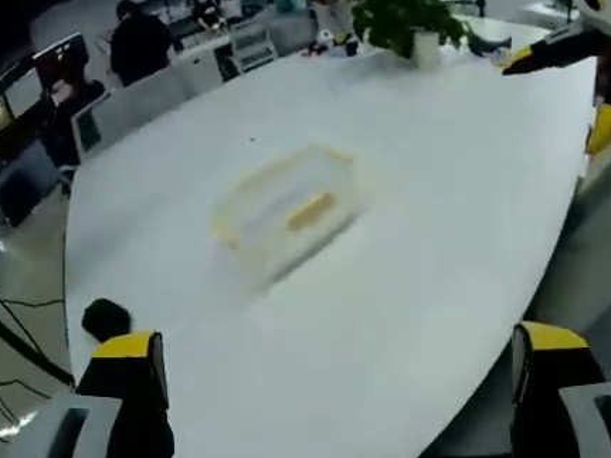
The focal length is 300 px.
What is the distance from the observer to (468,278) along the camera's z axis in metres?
0.291

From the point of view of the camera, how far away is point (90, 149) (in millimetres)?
1307

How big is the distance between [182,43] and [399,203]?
4.689 m

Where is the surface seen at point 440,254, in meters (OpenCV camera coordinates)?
(0.154, 0.032, 0.323)

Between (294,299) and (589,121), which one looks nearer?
(294,299)

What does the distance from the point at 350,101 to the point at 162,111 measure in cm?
77.6

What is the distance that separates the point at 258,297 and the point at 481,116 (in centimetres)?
53.4

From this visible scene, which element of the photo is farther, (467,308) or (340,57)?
(340,57)

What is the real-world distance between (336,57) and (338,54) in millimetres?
20

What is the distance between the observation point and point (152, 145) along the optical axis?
780 millimetres

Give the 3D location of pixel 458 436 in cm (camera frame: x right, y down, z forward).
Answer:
(12.4, 18.7, 19.1)

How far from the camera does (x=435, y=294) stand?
0.291 m

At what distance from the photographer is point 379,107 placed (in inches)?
24.16

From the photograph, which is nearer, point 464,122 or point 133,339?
point 133,339

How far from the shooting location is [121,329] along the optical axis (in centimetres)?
33.5

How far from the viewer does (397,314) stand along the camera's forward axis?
28.9 cm

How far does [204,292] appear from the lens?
0.368 metres

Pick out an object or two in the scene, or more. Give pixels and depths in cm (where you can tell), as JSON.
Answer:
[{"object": "white table", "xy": [444, 193], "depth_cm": 38.7}, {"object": "mouse", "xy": [104, 318], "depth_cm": 33.7}, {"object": "clear plastic food container", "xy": [284, 200]}, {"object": "potted plant", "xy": [408, 7], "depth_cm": 62.3}]
